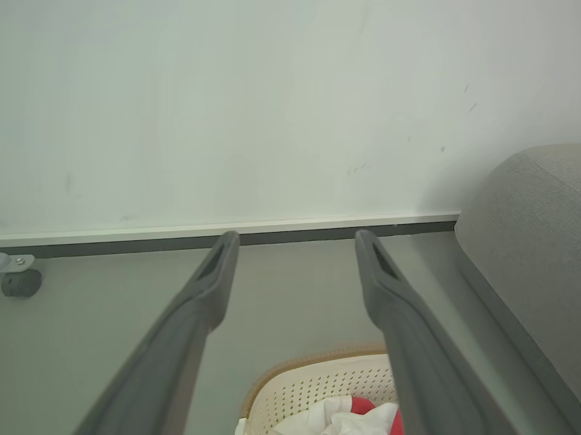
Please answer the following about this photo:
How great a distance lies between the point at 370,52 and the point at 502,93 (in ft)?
0.986

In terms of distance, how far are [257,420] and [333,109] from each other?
508 mm

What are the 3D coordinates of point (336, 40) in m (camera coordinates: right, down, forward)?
(0.074, -0.286, 0.481)

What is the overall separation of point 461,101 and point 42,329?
913 millimetres

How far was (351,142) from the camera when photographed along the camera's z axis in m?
0.597

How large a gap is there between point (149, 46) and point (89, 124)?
173 millimetres

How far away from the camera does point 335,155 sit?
2.005 ft

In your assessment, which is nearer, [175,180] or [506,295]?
[506,295]

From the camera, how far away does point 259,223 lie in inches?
27.22

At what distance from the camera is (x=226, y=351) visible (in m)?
0.522

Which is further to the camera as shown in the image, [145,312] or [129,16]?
[145,312]

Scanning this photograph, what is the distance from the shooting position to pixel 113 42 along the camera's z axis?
1.435ft

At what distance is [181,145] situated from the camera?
55.1cm

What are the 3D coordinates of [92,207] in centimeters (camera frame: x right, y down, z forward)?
(-40.7, -2.1, 60.5)

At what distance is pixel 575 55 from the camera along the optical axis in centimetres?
54.4

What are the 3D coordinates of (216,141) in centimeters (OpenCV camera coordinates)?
(-13.7, -14.2, 55.6)

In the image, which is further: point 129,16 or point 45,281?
point 45,281

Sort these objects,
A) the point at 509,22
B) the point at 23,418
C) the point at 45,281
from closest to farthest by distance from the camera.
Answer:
the point at 23,418 → the point at 509,22 → the point at 45,281

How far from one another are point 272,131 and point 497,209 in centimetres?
43.5

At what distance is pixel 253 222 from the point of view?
691 mm

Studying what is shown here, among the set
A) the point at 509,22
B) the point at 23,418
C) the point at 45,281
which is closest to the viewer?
the point at 23,418

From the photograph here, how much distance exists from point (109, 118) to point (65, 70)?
86 millimetres

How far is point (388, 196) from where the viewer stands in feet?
2.292
